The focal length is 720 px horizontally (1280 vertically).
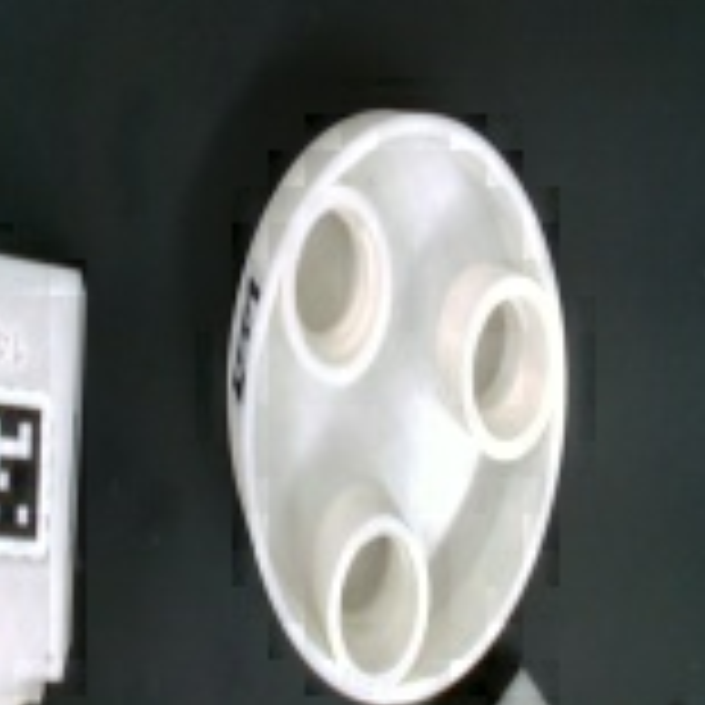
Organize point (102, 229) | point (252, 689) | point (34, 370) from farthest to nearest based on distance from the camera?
point (252, 689) → point (102, 229) → point (34, 370)

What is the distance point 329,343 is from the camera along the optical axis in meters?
0.217

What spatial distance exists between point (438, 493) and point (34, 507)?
0.127 m

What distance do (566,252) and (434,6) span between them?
6.8 centimetres

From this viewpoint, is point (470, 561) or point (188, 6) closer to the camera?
point (188, 6)

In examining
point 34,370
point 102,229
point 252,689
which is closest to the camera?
point 34,370

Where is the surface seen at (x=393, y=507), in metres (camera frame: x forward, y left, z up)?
(0.225, -0.013, -0.027)

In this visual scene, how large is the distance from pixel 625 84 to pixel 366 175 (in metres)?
0.099

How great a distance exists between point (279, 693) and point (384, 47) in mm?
125

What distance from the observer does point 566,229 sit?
0.254 meters

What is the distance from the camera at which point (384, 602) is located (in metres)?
0.231

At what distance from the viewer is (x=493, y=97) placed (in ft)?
0.791

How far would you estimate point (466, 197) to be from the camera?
22.6 centimetres

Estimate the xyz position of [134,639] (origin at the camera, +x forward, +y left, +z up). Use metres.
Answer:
(0.226, 0.070, -0.052)

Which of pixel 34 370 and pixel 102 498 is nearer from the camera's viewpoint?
pixel 34 370

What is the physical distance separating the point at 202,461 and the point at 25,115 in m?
0.077

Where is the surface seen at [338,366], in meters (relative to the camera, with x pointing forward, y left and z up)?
(0.206, 0.004, -0.002)

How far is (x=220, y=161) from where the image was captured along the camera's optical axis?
21.8cm

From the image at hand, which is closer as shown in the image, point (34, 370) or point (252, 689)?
point (34, 370)

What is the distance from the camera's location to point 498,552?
239mm

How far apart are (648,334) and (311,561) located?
5.27 inches

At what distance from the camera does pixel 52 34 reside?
0.201 metres

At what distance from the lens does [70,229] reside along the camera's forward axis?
20.8cm
